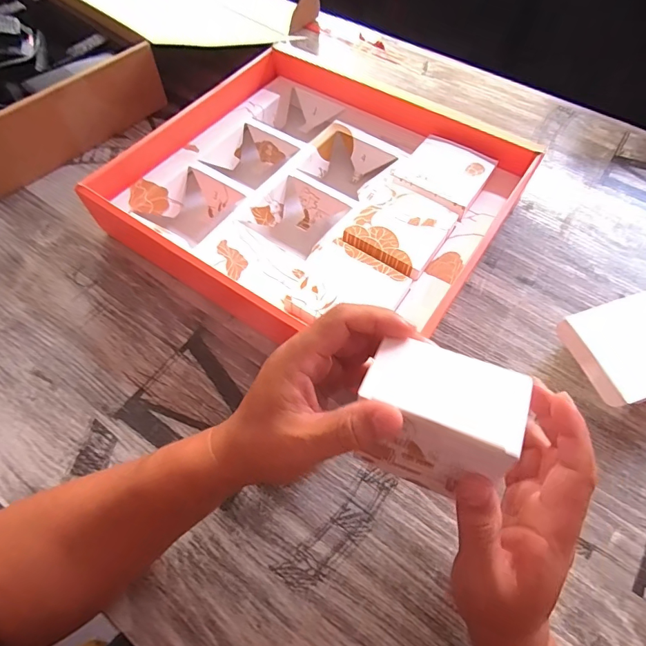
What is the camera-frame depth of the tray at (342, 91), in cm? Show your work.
Opposite edges: (141, 138), (436, 328)
Actual size across the view ≈ 39.9 cm
Size in the image = √((436 − 141)² + (328 − 138)²) = 351 px
Focal length ≈ 420 px
Depth = focal length × actual size ÷ size in the image = 420 × 39.9 ÷ 351 = 47.7 cm
